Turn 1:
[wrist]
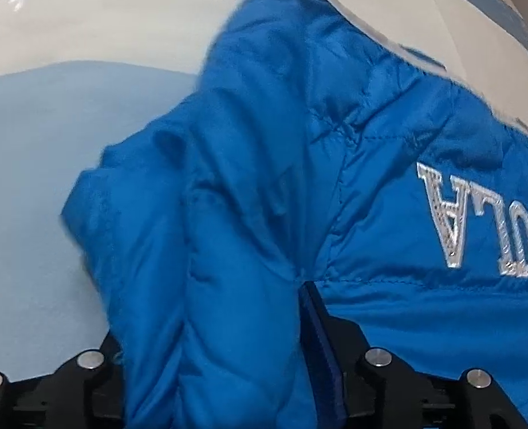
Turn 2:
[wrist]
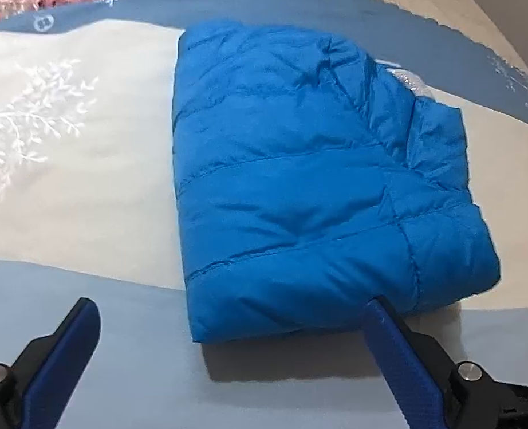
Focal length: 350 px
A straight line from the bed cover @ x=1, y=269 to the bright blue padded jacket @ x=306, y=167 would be 9.6 in long.
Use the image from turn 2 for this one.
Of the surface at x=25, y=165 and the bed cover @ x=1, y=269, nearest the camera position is the bed cover @ x=1, y=269.
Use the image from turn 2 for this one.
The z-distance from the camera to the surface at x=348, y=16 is 20.6 in.
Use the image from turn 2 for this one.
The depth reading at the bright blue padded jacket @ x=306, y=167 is 9.4 in.
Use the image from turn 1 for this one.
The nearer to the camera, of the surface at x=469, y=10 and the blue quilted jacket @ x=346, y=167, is the blue quilted jacket @ x=346, y=167.
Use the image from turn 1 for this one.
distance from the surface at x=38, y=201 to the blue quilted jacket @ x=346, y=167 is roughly 5.6 in
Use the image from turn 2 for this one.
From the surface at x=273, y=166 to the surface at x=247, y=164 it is 0.7 in.
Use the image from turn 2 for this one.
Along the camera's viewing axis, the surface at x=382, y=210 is 8.8 in out.
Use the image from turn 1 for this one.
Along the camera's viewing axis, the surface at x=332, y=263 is 5.9 in out.
